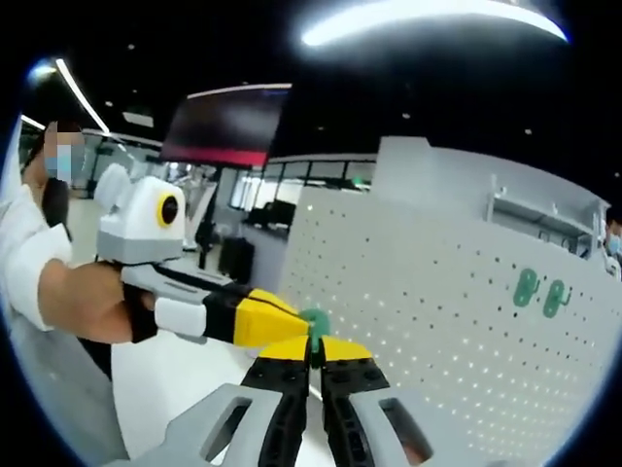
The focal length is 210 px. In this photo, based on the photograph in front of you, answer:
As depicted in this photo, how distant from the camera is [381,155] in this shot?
2.814 metres

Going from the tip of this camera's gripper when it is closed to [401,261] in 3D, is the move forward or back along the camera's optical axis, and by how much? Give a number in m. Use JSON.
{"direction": "forward", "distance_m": 0.122}

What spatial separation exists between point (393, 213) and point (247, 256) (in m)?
2.506

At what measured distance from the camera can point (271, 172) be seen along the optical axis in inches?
206.48

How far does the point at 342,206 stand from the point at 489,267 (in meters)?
0.232

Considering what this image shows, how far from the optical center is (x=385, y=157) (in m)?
2.777

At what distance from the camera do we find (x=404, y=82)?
1689 millimetres

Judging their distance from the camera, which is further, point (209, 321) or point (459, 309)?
point (459, 309)

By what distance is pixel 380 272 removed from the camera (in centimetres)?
26.9

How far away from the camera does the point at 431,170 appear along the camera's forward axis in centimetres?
237.3

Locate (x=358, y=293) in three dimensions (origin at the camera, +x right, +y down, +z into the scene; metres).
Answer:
(0.063, 0.077, 0.289)

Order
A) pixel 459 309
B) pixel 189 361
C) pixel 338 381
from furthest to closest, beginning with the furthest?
pixel 189 361
pixel 459 309
pixel 338 381

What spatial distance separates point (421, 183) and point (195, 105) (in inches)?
105.01

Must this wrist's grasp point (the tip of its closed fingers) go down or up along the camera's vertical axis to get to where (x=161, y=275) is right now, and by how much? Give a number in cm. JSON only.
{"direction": "up", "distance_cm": 3.2}

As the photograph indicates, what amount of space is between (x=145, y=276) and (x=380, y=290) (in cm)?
26.3

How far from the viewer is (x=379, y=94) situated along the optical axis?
2.059 meters

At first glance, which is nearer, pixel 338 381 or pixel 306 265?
pixel 338 381

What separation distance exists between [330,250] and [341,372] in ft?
0.867

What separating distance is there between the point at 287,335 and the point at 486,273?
221 mm

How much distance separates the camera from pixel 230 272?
248.2 cm

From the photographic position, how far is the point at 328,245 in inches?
13.18

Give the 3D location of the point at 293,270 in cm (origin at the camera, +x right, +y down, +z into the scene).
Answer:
(-4.1, 5.8, 38.5)

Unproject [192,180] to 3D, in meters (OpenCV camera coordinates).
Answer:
(-2.730, -1.346, 3.912)

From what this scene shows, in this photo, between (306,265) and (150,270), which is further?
(306,265)

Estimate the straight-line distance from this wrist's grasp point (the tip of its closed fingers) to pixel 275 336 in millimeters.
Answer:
38

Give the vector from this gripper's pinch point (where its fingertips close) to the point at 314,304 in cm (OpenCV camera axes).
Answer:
(-1.2, 5.4, 21.5)

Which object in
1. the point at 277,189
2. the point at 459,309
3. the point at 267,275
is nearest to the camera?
the point at 459,309
